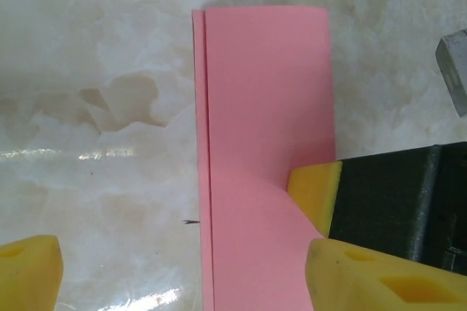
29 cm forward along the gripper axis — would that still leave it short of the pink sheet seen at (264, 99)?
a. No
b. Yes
a
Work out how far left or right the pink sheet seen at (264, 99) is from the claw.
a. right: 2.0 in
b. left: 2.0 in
a
